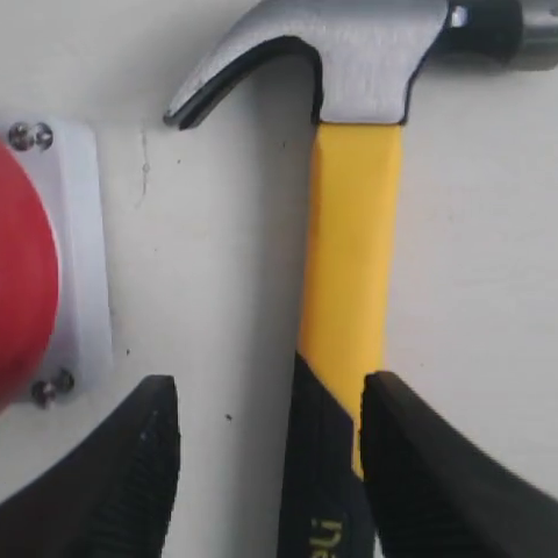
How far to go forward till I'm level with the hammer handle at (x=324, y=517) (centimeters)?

3.1 centimeters from the fingertips.

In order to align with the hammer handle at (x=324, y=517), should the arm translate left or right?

Right!

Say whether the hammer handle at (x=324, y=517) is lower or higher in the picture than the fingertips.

In the picture, the hammer handle at (x=324, y=517) appears lower than the fingertips.

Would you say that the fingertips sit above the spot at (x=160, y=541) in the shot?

Yes.

